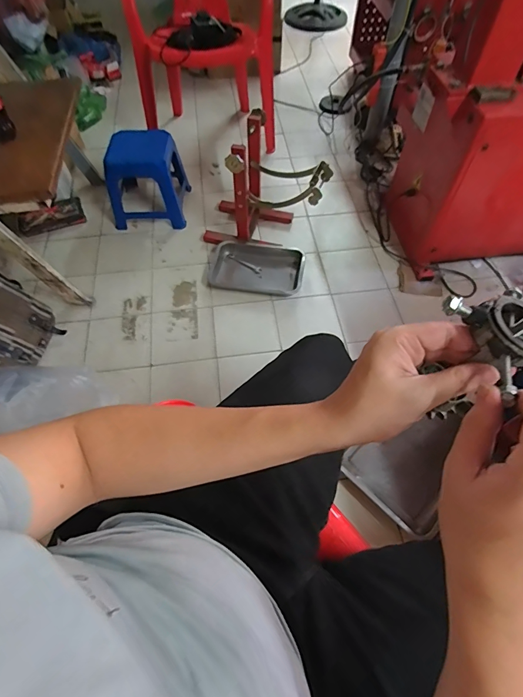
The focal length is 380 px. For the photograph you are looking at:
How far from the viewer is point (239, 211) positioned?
1.25 meters

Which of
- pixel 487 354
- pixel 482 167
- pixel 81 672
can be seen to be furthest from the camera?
pixel 482 167

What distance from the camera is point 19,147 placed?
0.98 m

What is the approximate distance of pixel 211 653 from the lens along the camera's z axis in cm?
28.0

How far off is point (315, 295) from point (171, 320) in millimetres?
470

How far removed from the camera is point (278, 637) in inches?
12.73

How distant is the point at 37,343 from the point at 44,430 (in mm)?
913

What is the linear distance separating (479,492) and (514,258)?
4.401 ft

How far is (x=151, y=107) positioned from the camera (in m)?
1.36

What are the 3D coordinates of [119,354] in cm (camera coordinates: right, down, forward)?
(-42.4, 1.7, 114.5)

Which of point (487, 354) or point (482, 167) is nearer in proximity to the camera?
point (487, 354)

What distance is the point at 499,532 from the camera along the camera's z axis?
199 mm

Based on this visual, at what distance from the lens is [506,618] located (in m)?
0.20

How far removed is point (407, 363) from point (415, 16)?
156.3 cm

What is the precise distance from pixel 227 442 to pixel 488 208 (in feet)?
4.36

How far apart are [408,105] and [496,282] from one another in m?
0.64

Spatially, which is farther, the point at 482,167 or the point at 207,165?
the point at 207,165

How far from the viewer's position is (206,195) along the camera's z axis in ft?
4.92

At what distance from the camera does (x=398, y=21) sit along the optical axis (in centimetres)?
123.8

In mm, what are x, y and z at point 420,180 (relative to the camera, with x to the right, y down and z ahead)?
(491, -518, 1183)

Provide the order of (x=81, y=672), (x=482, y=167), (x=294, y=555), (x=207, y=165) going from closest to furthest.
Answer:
(x=81, y=672) → (x=294, y=555) → (x=482, y=167) → (x=207, y=165)

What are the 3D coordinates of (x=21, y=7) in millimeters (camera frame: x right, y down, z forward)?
(-1028, -1458, 1641)

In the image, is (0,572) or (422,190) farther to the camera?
(422,190)
